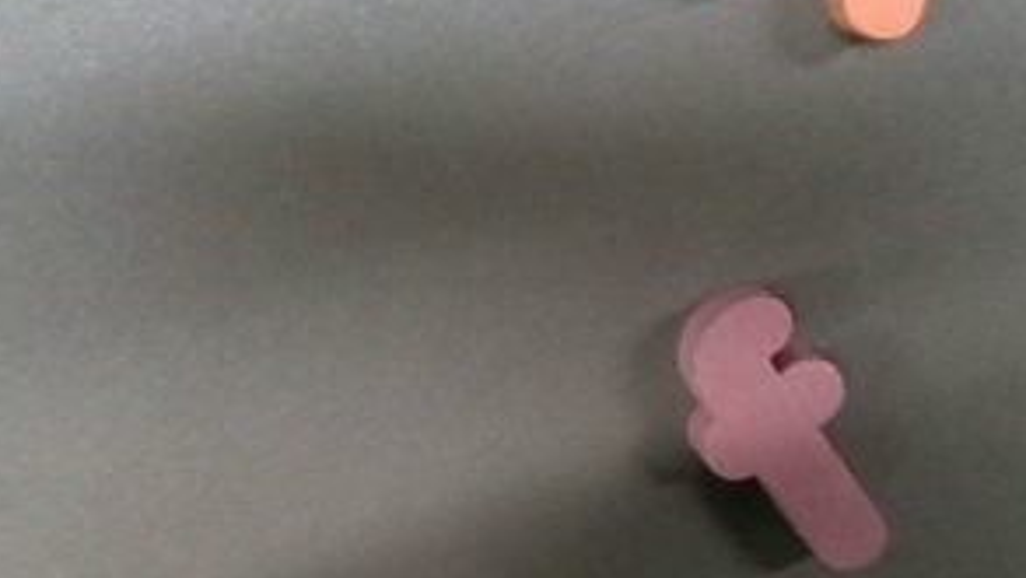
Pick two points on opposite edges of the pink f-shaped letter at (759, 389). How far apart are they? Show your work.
Actual size ≈ 3.0 cm
Opposite edges: (731, 292), (804, 544)
Size in pixels = √((804 − 731)² + (544 − 292)²) = 262 px
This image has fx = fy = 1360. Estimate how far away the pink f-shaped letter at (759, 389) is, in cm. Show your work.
Depth = focal length × actual size ÷ size in pixels = 1360 × 3.0 ÷ 262 = 15.6 cm
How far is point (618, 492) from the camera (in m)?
0.156
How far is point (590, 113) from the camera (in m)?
0.150
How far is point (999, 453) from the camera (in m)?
0.155
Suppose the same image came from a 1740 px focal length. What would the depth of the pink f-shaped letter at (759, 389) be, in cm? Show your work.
Depth = focal length × actual size ÷ size in pixels = 1740 × 3.0 ÷ 262 = 19.9 cm
